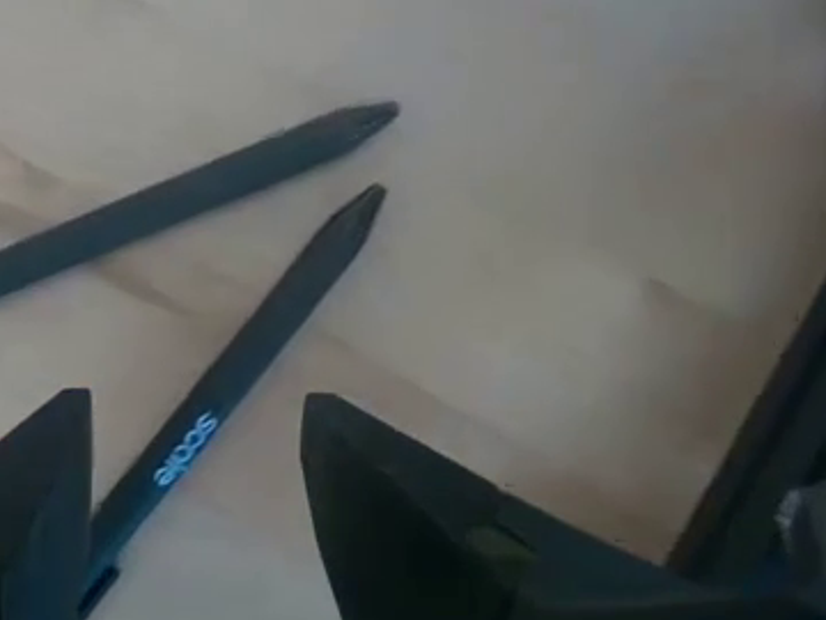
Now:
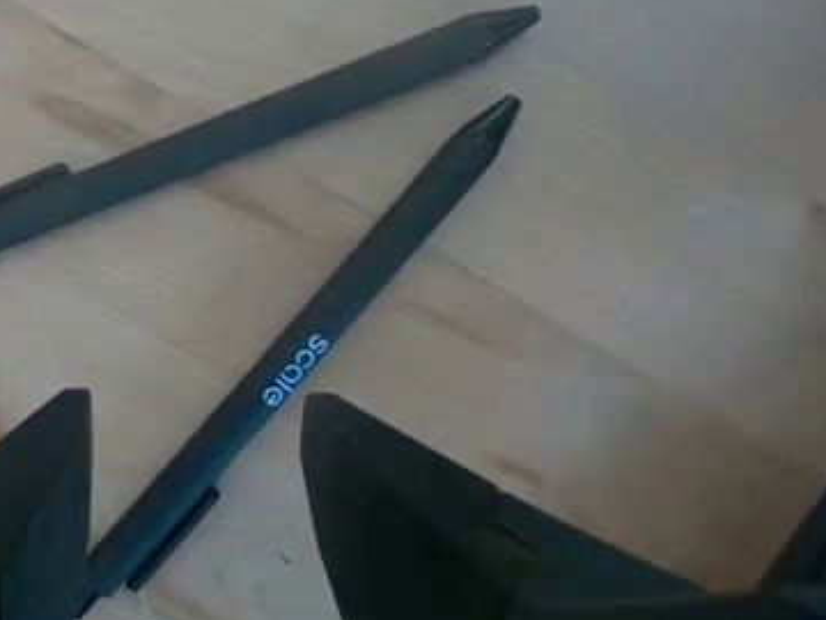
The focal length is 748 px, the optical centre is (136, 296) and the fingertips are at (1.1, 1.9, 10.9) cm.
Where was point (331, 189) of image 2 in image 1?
[217, 272]
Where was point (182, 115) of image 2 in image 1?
[77, 203]
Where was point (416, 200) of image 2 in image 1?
[298, 280]
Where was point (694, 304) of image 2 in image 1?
[548, 373]
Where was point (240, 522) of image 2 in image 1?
[137, 601]
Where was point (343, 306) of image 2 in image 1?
[231, 385]
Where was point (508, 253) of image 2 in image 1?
[381, 328]
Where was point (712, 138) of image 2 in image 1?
[556, 223]
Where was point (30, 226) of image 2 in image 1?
out of view
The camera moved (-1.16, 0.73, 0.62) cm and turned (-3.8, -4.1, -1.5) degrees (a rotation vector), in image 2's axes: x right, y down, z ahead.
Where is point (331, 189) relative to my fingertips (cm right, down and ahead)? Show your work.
Match in image 1: (217, 272)
Lens distortion: small
Corrected for the turn = (217, 272) rotated by (3.8, 4.1, 1.5) degrees = (273, 225)
Parallax in x = 273 − 331 = -58 px
Pixels from centre = 273 − 136 = 137 px
Depth = (focal length × move right − pixels from centre × move ahead) / parallax = (748 × (-1.16) − 137 × 0.62) / (-58) = (-867.68 − 84.94) / (-58) = -952.62 / (-58) = 16.4 cm
Right of the camera = (x − centre x) × depth / focal length = (331 − 136) × 16.4 / 748 = 4.3 cm
Down from the camera = (y − centre y) × depth / focal length = (189 − 296) × 16.4 / 748 = -2.3 cm
Offset = (right, down, depth) − fingertips = (4.3, -2.3, 16.4) − (1.1, 1.9, 10.9) = (3.2, -4.2, 5.5) cm
Between the fingers? no
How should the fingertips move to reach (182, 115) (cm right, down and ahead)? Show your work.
Match in image 1: (77, 203)
Lens distortion: small
Corrected for the turn = (77, 203) rotated by (3.8, 4.1, 1.5) degrees = (133, 152)
Parallax in x = 133 − 182 = -49 px
Pixels from centre = 133 − 136 = -3 px
Depth = (focal length × move right − pixels from centre × move ahead) / parallax = (748 × (-1.16) − (-3) × 0.62) / (-49) = (-867.68 − (-1.86)) / (-49) = -865.82 / (-49) = 17.7 cm
Right of the camera = (x − centre x) × depth / focal length = (182 − 136) × 17.7 / 748 = 1.1 cm
Down from the camera = (y − centre y) × depth / focal length = (115 − 296) × 17.7 / 748 = -4.3 cm
Offset = (right, down, depth) − fingertips = (1.1, -4.3, 17.7) − (1.1, 1.9, 10.9) = (0.0, -6.2, 6.8) cm
Between the fingers? no
